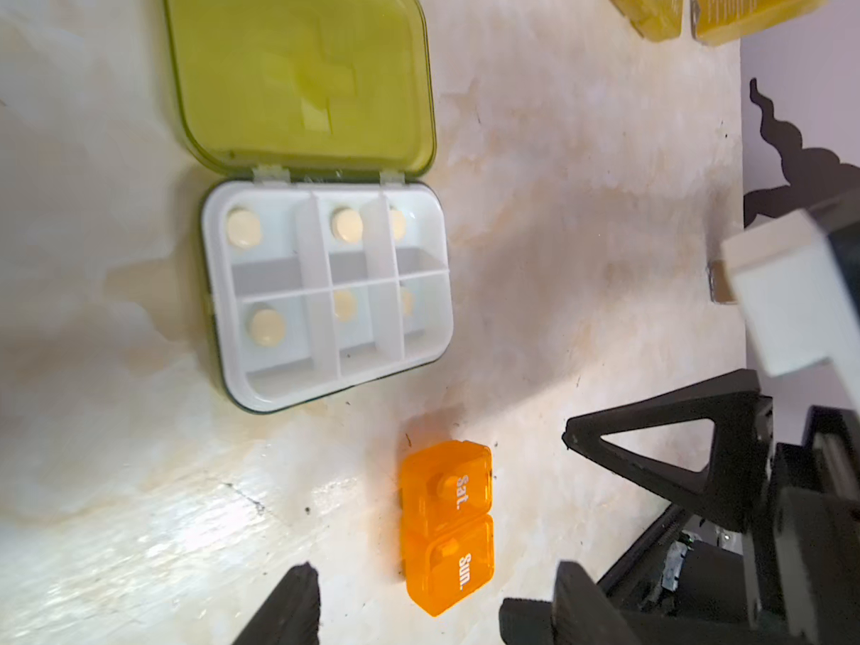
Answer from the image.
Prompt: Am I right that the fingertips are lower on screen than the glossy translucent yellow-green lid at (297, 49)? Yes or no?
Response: yes

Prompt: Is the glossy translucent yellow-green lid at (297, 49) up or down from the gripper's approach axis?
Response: up

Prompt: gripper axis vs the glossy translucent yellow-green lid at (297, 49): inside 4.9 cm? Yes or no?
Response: no

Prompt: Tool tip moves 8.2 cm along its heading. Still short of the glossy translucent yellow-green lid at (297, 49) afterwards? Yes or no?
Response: yes

